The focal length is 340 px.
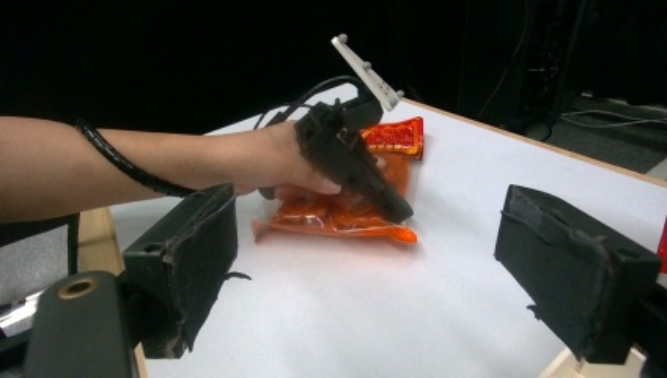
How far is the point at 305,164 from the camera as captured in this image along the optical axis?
0.317m

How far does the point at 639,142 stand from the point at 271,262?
6.141ft

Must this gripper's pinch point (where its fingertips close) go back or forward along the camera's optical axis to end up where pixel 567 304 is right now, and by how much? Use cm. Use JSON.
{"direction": "back", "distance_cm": 3.9}

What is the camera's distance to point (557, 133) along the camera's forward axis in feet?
5.478

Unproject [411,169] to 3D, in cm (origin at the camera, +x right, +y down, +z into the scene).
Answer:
(10.2, -2.5, 44.3)

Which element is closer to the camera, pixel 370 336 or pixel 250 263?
pixel 370 336

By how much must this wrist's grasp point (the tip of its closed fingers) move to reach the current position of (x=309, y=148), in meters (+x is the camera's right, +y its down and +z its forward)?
(-0.029, -0.040, 0.179)

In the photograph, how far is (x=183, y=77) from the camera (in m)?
1.135

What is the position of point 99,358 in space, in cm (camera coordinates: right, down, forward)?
(-3.2, 2.3, 4.7)

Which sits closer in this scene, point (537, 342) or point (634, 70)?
point (537, 342)

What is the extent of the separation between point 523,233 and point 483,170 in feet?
1.182

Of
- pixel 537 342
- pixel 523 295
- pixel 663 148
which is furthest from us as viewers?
pixel 663 148

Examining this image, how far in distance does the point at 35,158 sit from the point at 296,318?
0.838ft

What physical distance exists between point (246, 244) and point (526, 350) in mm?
267

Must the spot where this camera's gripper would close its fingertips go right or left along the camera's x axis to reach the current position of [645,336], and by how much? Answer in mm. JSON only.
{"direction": "right", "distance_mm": 49}

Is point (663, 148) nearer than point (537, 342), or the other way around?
point (537, 342)

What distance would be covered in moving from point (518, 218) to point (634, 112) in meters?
2.222

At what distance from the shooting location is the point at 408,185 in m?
0.414

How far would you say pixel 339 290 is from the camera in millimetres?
301

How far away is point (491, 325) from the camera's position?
258 millimetres

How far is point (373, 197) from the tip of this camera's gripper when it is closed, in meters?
0.209

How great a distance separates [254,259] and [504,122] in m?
1.583

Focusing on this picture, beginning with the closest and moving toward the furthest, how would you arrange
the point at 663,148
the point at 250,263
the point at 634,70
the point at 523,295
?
the point at 523,295 → the point at 250,263 → the point at 663,148 → the point at 634,70

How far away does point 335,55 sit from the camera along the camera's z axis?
1482 mm

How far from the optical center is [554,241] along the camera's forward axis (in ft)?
0.252

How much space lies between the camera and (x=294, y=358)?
256 mm

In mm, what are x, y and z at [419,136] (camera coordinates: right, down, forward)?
(121, -73, 477)
